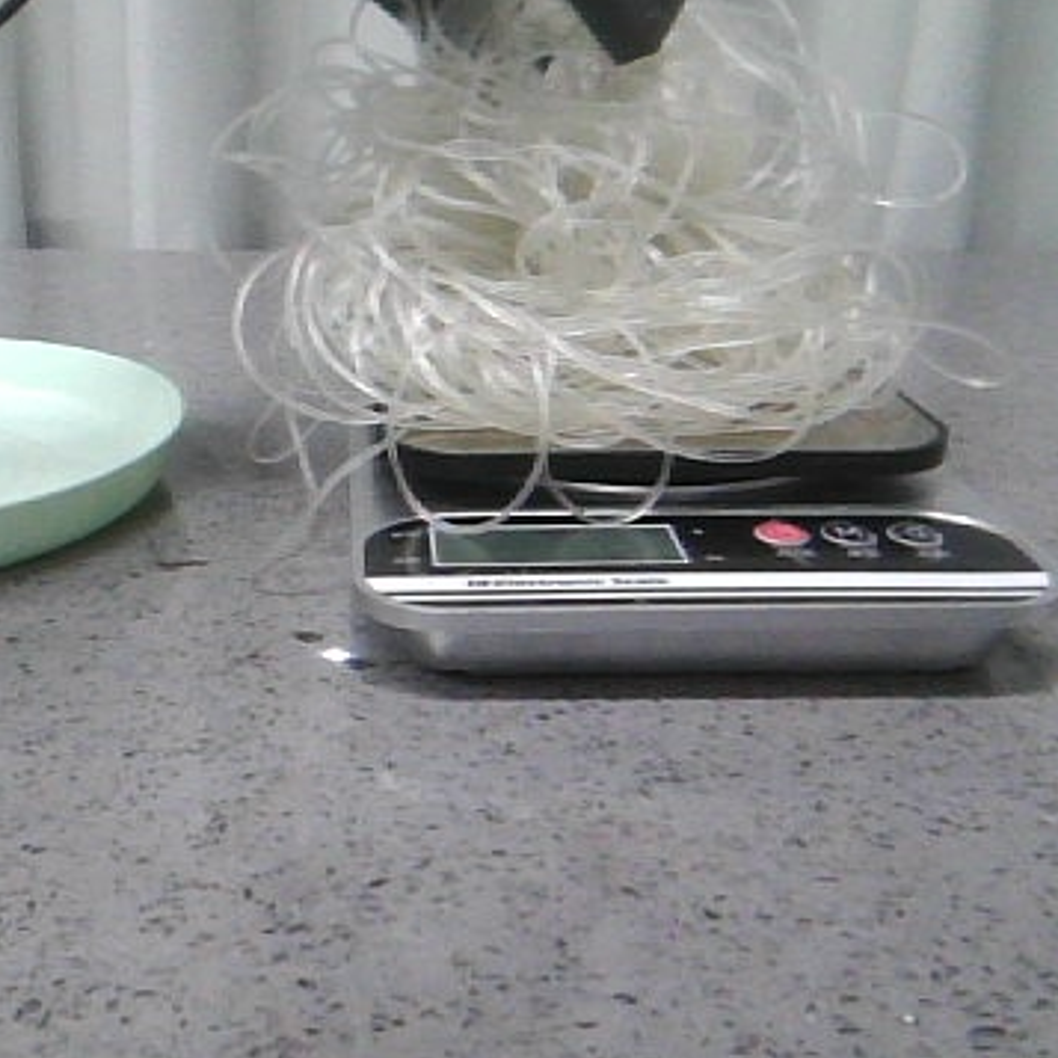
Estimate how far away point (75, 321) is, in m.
0.845
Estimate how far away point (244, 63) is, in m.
0.787
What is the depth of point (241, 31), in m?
0.778
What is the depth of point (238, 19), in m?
0.772
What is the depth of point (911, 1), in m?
0.724
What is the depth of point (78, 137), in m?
0.808
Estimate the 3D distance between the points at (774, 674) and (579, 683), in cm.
4.0
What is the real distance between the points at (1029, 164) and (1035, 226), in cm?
3.4
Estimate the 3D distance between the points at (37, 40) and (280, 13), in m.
0.134
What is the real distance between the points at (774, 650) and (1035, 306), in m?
0.648
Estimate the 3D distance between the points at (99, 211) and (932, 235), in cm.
44.9
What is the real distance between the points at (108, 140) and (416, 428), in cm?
53.5
